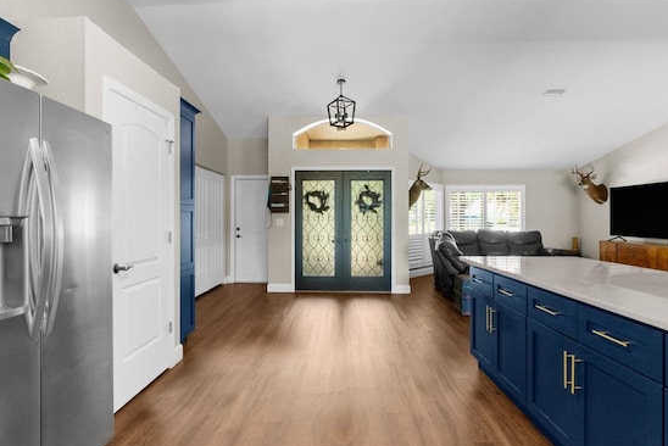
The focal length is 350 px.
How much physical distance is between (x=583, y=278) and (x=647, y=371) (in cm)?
81

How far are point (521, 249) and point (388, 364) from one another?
474cm

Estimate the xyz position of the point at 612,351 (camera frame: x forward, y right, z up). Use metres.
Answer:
(1.42, 1.14, -0.53)

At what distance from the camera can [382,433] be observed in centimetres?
202

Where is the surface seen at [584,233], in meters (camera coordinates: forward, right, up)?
(7.89, 5.67, -0.24)

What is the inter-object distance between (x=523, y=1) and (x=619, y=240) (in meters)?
5.44

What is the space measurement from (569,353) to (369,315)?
2941mm

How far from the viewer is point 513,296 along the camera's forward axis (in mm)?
2229

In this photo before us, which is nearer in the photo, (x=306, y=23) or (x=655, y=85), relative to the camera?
(x=306, y=23)

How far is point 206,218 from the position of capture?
5.84 metres

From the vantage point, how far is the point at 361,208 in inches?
230

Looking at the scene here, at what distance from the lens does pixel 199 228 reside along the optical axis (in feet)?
18.3

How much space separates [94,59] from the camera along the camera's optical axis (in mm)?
2066

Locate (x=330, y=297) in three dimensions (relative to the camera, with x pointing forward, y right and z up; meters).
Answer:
(5.46, -0.05, -1.19)

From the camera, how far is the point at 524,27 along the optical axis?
389 cm

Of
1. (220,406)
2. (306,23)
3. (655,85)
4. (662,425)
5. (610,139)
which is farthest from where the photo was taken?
(610,139)

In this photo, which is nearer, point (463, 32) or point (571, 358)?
point (571, 358)

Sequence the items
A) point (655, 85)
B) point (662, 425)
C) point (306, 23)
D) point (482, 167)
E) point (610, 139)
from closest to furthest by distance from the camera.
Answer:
point (662, 425)
point (306, 23)
point (655, 85)
point (610, 139)
point (482, 167)

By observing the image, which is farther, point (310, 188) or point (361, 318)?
point (310, 188)

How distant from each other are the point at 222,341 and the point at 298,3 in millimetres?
3576

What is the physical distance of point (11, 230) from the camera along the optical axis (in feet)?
4.21

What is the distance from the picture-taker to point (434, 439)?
6.45 ft

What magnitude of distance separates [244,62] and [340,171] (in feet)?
7.16
